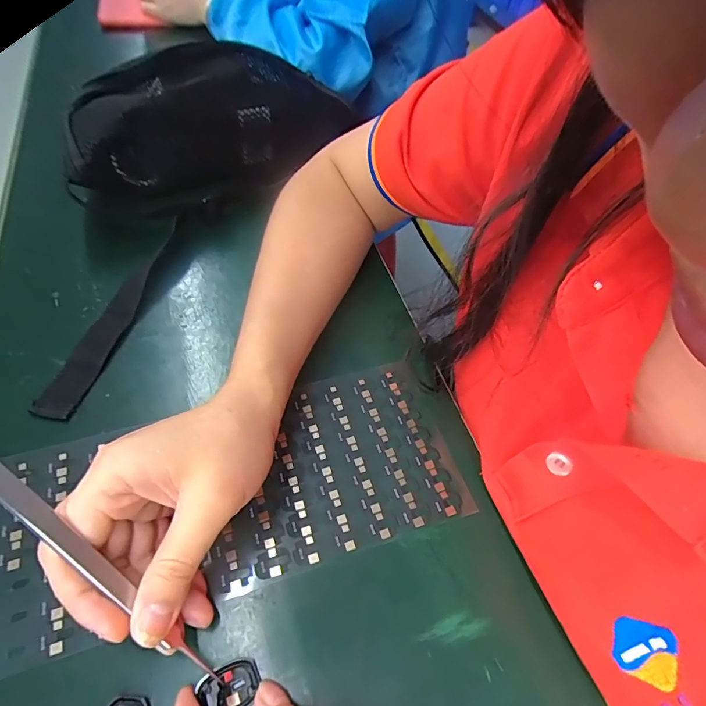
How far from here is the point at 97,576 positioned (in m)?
0.18

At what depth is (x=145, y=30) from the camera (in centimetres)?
69.9

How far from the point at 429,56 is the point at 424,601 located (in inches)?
29.01

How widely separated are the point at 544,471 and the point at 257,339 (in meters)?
0.17

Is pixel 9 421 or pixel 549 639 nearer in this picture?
pixel 549 639

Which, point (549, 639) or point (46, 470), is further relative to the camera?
point (46, 470)

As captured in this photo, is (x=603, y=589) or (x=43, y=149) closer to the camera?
(x=603, y=589)

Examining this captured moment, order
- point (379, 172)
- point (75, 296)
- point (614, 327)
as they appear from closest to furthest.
point (614, 327), point (379, 172), point (75, 296)

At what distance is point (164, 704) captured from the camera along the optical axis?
0.20 metres

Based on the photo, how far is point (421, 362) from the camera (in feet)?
1.04

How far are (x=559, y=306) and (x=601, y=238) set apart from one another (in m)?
0.03

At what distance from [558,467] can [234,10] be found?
61.9 centimetres

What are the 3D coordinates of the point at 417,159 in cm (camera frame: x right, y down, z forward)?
(4.0, -12.2, 27.6)

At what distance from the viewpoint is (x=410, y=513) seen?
0.841 ft

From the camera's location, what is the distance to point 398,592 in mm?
232

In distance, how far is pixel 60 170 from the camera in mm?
334

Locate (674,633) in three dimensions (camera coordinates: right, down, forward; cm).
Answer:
(12.2, 10.6, 16.6)

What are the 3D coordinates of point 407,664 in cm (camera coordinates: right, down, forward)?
(2.7, 15.2, 21.4)

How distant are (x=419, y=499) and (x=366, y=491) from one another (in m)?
0.03

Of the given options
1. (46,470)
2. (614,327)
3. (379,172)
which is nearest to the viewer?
(614,327)

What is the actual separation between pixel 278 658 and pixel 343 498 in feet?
0.27

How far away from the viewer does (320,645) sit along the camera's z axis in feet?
0.71
